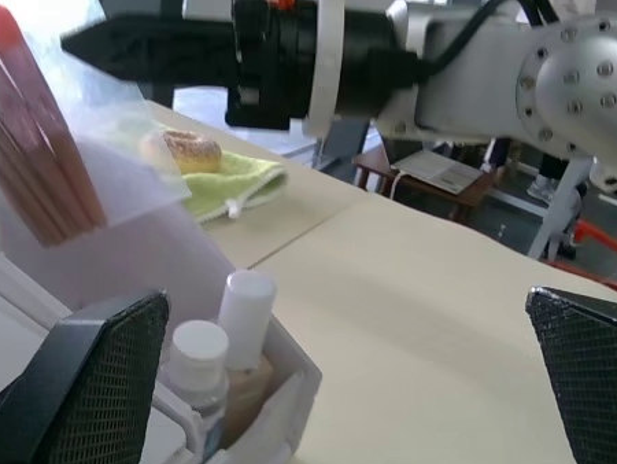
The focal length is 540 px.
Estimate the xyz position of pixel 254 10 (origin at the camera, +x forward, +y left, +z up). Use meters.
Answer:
(0.225, 0.023, 0.092)

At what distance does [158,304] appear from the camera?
95 millimetres

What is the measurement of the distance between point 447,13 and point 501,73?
37 mm

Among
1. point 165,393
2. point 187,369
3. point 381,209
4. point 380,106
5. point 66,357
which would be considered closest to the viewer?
point 66,357

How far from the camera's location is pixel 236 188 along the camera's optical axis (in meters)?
0.558

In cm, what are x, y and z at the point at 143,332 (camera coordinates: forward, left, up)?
(8.6, 2.7, -1.6)

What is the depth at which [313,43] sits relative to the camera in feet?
0.769

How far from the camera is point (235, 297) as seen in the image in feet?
0.789

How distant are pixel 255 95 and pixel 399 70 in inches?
2.57

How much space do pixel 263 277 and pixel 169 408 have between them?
94mm

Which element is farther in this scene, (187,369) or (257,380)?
(257,380)

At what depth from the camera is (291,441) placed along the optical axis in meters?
0.291

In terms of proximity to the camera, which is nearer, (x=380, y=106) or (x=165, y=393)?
(x=165, y=393)

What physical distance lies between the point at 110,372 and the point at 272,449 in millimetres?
222

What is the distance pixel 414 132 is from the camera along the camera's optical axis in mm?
270

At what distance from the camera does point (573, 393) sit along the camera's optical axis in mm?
85

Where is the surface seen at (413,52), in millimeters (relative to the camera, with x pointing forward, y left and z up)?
(242, -46, 79)

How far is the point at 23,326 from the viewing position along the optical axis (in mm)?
189

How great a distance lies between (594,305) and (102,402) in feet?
0.242

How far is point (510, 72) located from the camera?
9.32 inches

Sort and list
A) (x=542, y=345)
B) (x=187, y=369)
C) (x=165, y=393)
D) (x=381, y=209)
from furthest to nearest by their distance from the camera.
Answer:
(x=381, y=209)
(x=187, y=369)
(x=165, y=393)
(x=542, y=345)

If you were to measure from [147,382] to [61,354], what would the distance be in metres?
0.022

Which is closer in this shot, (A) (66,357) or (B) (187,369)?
(A) (66,357)
